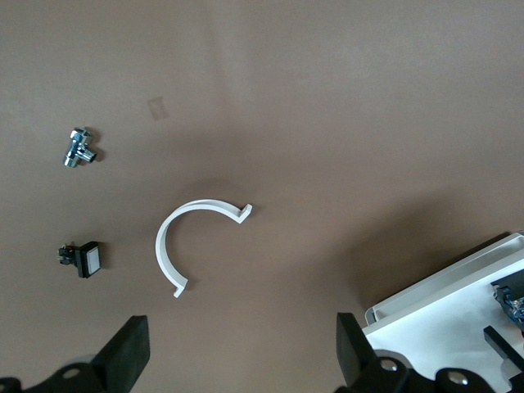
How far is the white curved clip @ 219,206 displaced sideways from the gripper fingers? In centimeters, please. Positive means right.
-5.8
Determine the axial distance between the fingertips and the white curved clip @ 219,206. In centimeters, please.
31.2
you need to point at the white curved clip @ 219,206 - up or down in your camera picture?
up
